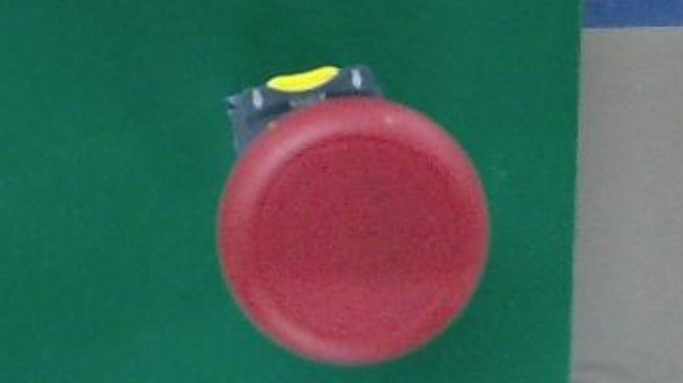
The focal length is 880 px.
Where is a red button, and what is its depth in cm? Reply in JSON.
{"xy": [353, 236], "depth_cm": 15.2}
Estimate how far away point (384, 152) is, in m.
0.15
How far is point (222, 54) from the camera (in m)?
0.19
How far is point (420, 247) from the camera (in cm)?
15.3
